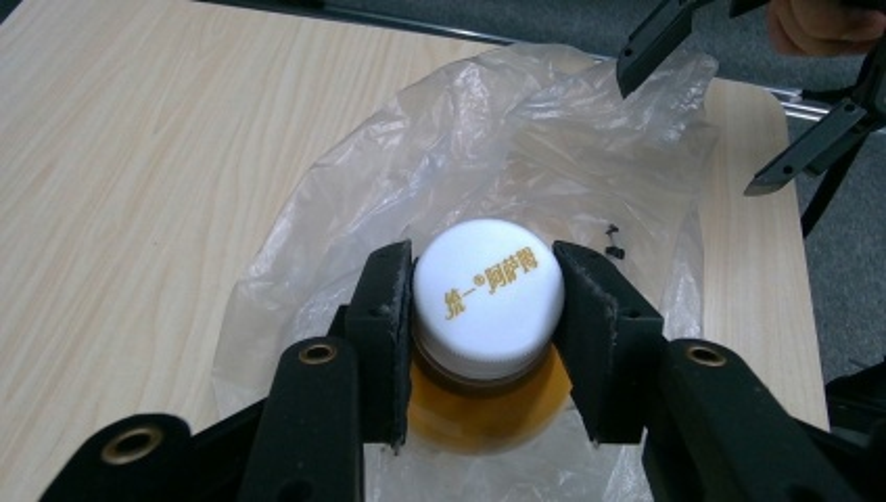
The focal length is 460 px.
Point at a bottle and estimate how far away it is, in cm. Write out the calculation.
Position in the image: (490, 381)
Edges: (488, 220), (488, 452)
Span in pixels = 452 - 220 = 232 px
Physical span: about 5.1 cm
Distance = focal length * physical span / span in pixels = 460 * 5.1 / 232 = 10.1 cm
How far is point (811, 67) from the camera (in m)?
1.204
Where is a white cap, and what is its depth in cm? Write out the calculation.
Position in the image: (487, 283)
Edges: (488, 220), (488, 379)
Span in pixels = 379 - 220 = 159 px
Physical span: about 3.4 cm
Distance = focal length * physical span / span in pixels = 460 * 3.4 / 159 = 9.8 cm
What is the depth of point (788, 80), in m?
1.189
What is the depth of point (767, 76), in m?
1.198
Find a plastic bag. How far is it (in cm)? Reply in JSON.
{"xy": [513, 141], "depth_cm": 25.3}
